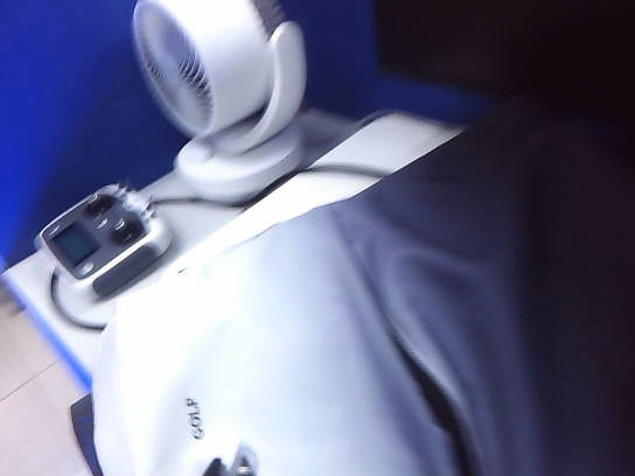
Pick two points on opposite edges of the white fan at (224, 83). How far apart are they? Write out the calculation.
Real span: about 23.8 cm
Edges: (162, 105), (304, 57)
Span in the image = sqrt((304 - 162)^2 + (105 - 57)^2) = 150 px
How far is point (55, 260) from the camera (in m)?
0.781
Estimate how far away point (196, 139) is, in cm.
92.9
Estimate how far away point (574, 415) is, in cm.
30.0
